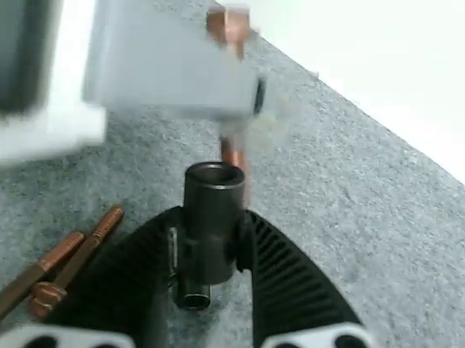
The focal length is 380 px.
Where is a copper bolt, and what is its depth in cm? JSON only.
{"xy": [48, 293], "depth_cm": 17.4}
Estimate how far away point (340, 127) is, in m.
0.423
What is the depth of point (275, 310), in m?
0.085
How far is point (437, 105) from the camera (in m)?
0.425
